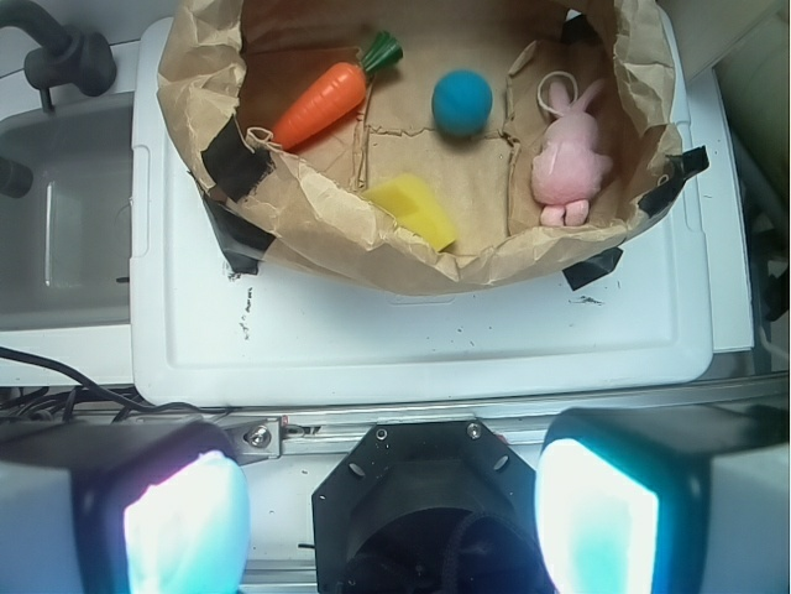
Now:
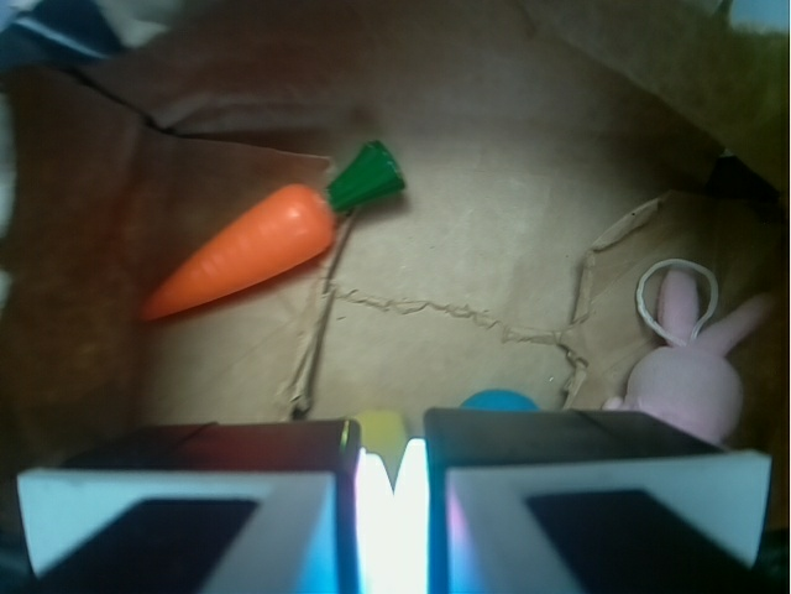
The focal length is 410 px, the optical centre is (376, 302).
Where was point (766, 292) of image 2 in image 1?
[600, 78]
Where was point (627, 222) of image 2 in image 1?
[523, 56]
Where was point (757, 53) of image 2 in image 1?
out of view
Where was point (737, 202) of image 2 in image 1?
[578, 42]
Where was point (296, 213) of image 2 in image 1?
[346, 76]
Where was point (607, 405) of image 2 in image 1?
[534, 160]
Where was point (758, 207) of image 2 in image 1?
[588, 41]
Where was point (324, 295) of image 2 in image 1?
[364, 130]
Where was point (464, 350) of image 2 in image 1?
[450, 150]
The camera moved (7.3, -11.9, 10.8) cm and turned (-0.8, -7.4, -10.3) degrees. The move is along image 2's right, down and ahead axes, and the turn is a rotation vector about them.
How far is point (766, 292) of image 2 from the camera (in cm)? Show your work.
Match in image 1: (600, 78)
Lens distortion: too large to triangulate
Estimated depth ≈ 13.1 cm
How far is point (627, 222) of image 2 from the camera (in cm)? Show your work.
Match in image 1: (523, 56)
Lens distortion: too large to triangulate
Estimated depth ≈ 14.2 cm
